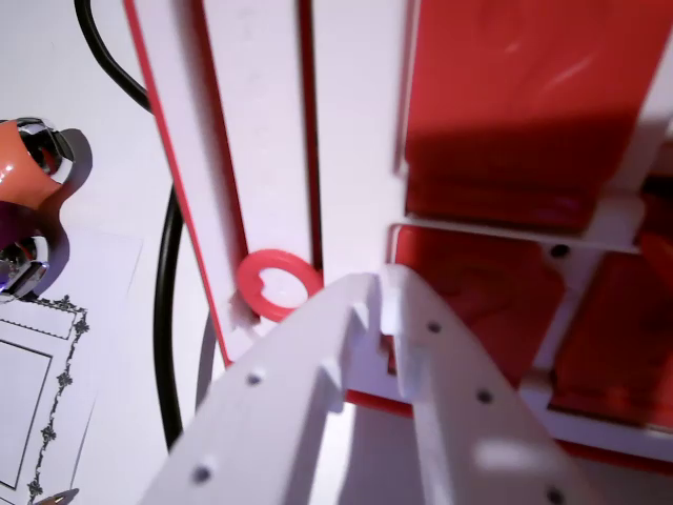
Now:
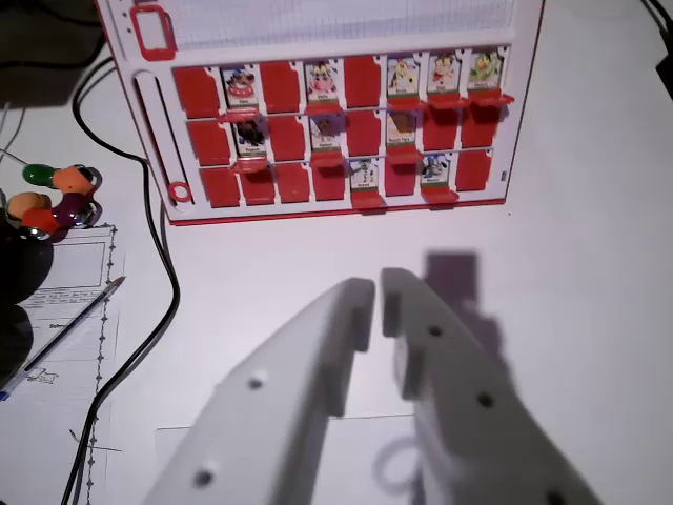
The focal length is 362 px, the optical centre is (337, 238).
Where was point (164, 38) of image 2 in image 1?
out of view
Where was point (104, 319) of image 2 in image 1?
out of view
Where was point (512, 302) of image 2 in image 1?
out of view
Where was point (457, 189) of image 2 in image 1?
out of view
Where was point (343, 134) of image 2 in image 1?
out of view
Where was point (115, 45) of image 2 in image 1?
out of view
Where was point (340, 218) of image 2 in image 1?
out of view
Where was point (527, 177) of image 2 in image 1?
out of view
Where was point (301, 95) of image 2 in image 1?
out of view
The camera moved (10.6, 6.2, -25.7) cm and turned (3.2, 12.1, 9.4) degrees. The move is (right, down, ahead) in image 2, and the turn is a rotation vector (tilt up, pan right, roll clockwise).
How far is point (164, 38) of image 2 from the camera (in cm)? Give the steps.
In image 1: out of view, so can't triangulate
Depth by eye ≈ 26.5 cm
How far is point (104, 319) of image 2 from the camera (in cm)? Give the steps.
In image 1: out of view, so can't triangulate
Depth by eye ≈ 32.7 cm
